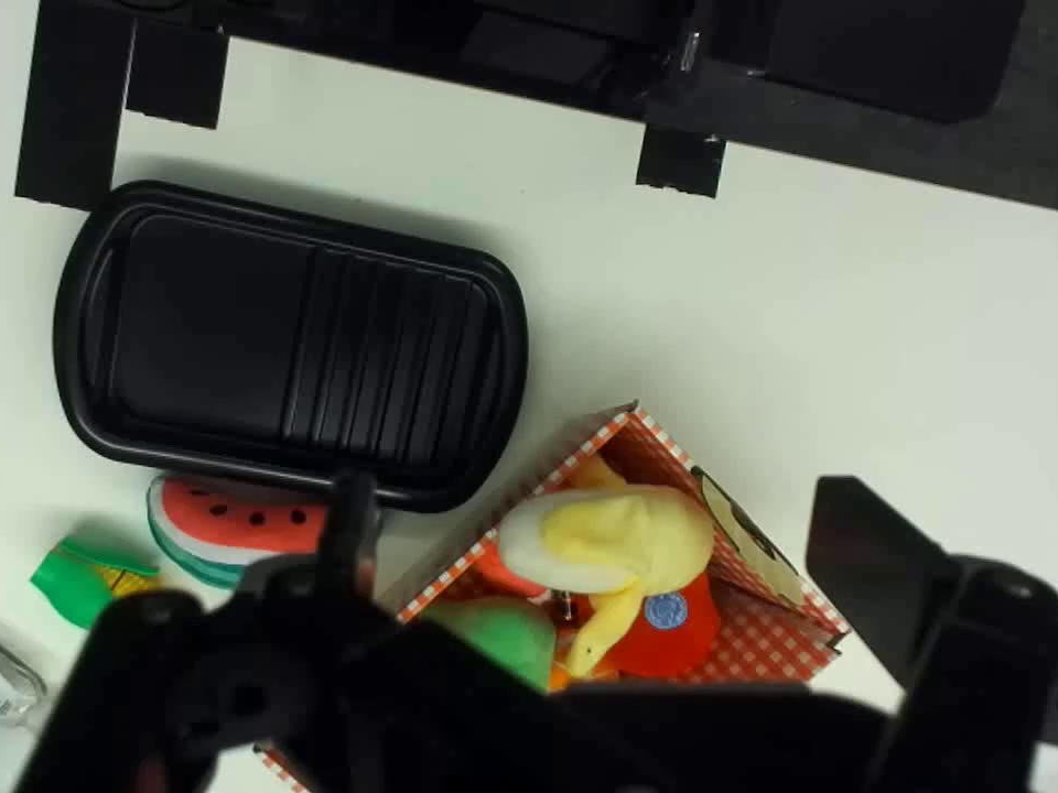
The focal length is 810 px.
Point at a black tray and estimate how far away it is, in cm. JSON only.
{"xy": [290, 345], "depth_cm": 46.3}
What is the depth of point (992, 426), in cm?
51.7
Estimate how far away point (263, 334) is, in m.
0.461
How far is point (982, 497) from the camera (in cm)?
52.6
